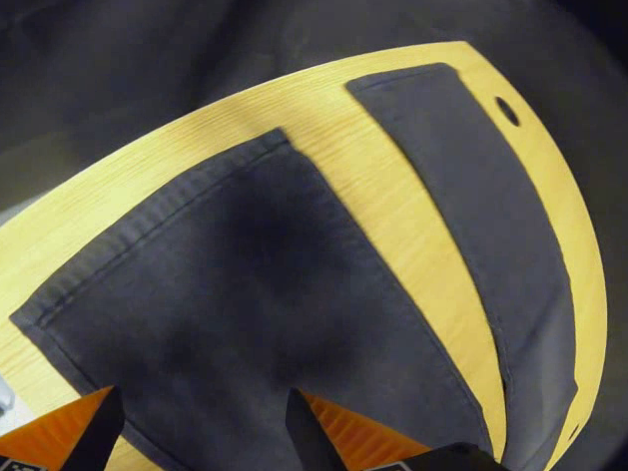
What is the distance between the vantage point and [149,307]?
0.15 meters

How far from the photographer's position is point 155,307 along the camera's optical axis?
6.15 inches

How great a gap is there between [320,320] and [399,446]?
0.12 m

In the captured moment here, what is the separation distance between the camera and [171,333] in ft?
0.52

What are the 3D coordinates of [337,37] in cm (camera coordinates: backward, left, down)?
(-64.7, -11.0, -54.3)

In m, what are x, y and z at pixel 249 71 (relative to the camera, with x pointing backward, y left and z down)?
(-0.795, 0.141, -0.535)

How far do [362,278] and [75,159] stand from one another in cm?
85.7

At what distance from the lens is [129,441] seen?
0.423 feet

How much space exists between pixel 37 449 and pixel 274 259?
16.6 cm

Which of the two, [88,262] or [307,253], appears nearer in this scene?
[88,262]

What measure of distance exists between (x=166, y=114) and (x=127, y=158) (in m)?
0.74

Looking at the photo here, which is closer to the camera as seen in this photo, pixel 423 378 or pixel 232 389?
pixel 232 389

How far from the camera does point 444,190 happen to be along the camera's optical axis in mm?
268

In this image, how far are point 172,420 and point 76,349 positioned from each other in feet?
0.25

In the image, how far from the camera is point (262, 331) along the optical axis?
18.1 centimetres

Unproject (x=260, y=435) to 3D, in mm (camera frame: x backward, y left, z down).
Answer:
(-165, 24, 144)

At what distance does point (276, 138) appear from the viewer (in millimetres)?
212

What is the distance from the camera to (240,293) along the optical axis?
180 millimetres

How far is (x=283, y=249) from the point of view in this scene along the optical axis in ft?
0.65

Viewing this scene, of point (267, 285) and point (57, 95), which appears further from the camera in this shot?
point (57, 95)

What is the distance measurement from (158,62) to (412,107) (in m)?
0.57

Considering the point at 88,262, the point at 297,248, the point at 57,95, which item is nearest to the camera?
the point at 88,262

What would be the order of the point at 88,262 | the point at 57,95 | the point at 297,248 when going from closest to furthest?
the point at 88,262, the point at 297,248, the point at 57,95
